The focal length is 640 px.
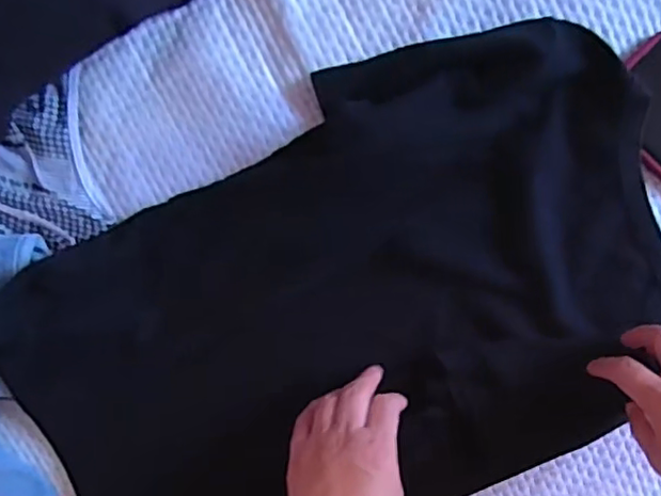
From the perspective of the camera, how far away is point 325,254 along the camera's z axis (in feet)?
1.750

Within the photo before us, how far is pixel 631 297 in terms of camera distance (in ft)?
1.606

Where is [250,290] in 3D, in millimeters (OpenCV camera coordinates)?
(-66, 41, 556)

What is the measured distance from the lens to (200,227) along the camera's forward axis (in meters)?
0.548

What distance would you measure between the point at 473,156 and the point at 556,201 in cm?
7.3

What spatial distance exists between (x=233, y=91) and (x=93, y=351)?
0.243 m

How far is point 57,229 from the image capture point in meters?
0.557

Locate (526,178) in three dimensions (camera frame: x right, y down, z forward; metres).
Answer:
(0.153, -0.050, 0.497)

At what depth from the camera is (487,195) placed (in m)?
0.502

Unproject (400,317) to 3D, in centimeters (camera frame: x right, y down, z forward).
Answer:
(5.8, 5.9, 51.2)

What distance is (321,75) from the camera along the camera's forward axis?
51.6 centimetres

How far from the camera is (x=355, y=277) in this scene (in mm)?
527

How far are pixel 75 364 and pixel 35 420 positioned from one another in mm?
62

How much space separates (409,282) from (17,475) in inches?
15.18

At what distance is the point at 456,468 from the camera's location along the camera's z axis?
1.614 feet

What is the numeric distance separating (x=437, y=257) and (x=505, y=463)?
17.6cm

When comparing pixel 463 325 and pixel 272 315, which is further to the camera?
pixel 272 315

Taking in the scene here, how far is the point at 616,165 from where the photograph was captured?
0.490 meters

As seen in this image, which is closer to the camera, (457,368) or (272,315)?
(457,368)

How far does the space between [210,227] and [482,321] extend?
0.234 meters
